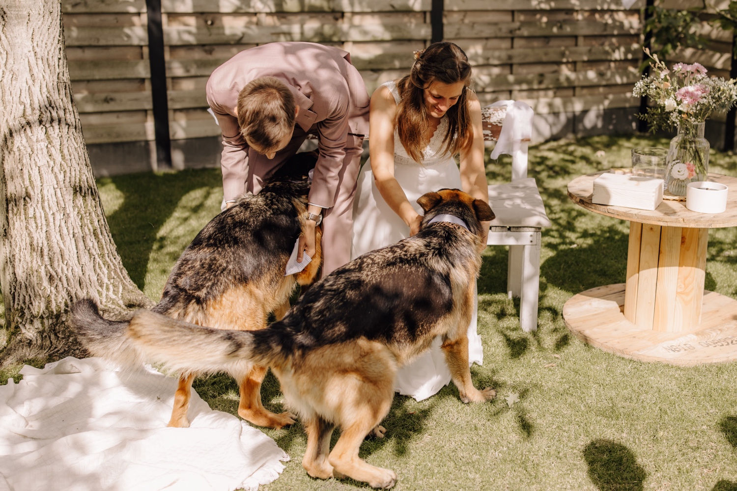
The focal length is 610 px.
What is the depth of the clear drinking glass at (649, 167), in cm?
469.5
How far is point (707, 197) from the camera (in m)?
3.99
